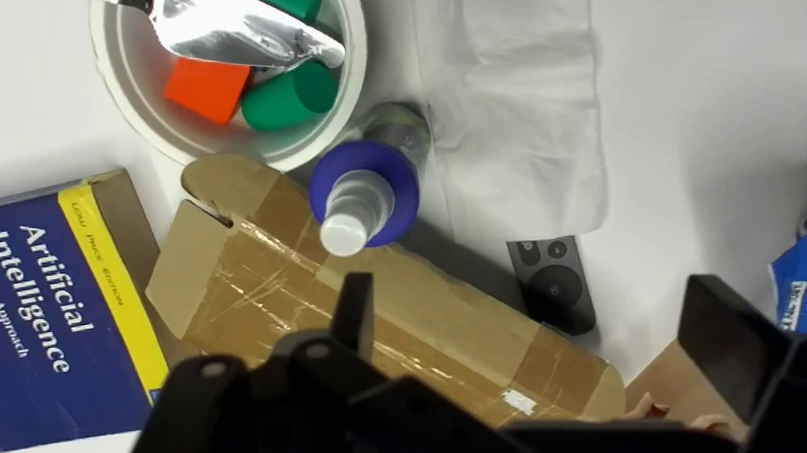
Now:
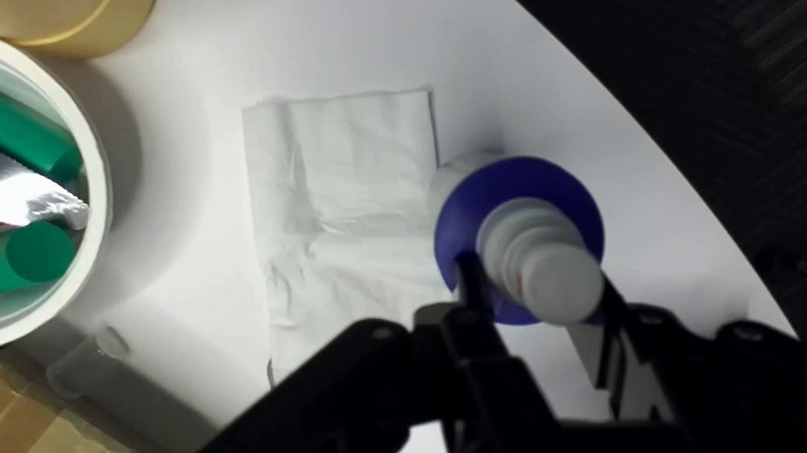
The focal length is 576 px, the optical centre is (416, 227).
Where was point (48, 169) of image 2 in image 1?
[303, 17]
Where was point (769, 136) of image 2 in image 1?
out of view
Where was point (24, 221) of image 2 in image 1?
[292, 64]
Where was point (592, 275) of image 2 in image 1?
moved
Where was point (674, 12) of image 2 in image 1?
out of view
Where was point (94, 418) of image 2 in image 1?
hidden
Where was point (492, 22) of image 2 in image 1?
out of view
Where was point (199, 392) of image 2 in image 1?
[430, 206]
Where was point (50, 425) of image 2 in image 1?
hidden
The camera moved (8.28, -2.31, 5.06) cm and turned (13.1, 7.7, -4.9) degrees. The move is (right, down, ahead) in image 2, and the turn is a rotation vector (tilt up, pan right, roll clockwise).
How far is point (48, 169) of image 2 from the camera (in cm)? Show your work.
Match in image 1: (303, 17)
Lens distortion: small
With the camera's turn undone = (303, 17) rotated by (-13.1, -7.7, 4.9) degrees = (241, 141)
Shift in x = 241 - 48 = 193 px
Pixels from centre = 241 - 416 = -175 px
Depth = (focal length × move right - pixels from centre × move ahead) / shift = (576 × 8.28 - (-175) × 5.06) / 193 = (4769.28 - (-885.5)) / 193 = 5654.78 / 193 = 29.3 cm
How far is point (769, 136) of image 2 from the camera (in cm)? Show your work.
Match in image 1: out of view, so can't triangulate
Depth ≈ 108.7 cm
